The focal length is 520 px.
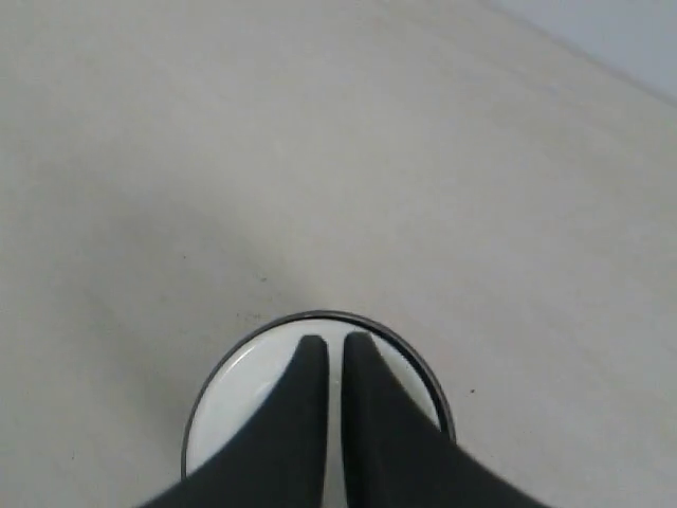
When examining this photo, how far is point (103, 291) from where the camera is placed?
401mm

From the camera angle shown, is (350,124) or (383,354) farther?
(350,124)

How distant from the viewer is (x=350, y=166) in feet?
1.451

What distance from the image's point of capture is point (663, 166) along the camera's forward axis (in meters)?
0.425

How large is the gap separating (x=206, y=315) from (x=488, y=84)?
1.039ft

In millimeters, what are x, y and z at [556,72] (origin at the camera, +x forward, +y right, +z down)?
(475, 199, -145)

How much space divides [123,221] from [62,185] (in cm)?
6.9

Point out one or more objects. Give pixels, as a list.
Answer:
- white bowl (238, 404)

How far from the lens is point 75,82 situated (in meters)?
0.501

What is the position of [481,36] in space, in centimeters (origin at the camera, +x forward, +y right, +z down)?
(50.0, 13.8, -18.7)

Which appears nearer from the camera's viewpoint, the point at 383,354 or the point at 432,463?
the point at 432,463

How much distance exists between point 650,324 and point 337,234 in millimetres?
232

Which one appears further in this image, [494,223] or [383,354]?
[494,223]

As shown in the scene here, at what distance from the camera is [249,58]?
0.504 m

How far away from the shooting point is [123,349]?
0.379 metres

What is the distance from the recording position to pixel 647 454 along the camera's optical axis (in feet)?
1.087

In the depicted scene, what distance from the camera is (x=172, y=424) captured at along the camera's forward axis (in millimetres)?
352

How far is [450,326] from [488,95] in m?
0.218
